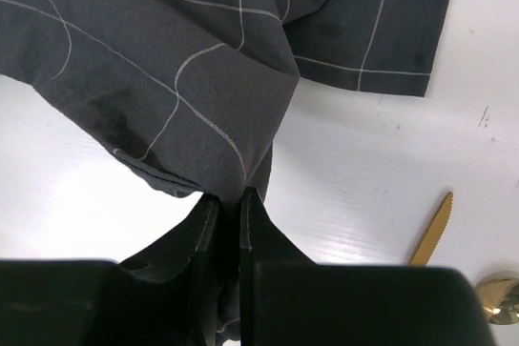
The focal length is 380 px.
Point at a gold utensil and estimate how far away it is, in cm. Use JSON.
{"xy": [511, 299], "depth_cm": 25.7}
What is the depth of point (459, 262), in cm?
27.5
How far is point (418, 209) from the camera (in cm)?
27.0
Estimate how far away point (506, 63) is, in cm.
24.3
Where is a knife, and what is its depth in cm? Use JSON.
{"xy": [431, 237], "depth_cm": 27.2}
